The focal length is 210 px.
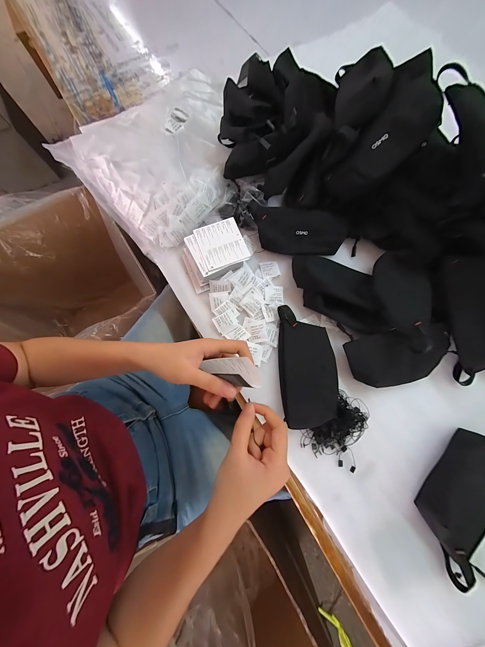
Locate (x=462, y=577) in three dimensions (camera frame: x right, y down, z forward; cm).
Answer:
(31.9, 36.7, 30.8)

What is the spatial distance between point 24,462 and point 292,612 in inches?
40.88

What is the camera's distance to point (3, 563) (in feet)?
0.523

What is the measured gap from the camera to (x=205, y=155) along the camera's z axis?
469 millimetres

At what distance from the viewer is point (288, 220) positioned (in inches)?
17.81

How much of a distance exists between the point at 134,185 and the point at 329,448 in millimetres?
643

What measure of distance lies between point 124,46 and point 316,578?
207.8 centimetres

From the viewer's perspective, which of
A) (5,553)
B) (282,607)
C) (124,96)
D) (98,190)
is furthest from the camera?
(282,607)

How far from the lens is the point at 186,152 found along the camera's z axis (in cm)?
45.4

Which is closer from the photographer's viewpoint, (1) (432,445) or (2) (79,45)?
(1) (432,445)

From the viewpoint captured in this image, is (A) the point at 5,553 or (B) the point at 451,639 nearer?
(A) the point at 5,553

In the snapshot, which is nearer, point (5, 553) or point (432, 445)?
point (5, 553)

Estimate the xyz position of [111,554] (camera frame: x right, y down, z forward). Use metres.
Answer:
(-0.138, 0.242, 0.223)

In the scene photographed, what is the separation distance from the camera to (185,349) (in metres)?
0.260

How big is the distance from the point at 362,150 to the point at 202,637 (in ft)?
4.676

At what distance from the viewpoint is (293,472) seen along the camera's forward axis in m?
0.370

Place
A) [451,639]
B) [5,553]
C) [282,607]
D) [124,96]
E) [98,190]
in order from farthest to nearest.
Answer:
1. [282,607]
2. [124,96]
3. [98,190]
4. [451,639]
5. [5,553]

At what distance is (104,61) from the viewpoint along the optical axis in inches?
26.02

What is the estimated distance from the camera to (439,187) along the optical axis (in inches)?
15.31

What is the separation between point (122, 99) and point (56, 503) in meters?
0.958

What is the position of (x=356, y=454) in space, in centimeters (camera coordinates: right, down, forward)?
(20.1, 23.2, 37.7)

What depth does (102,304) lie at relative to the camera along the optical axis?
1117mm

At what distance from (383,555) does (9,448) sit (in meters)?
0.527
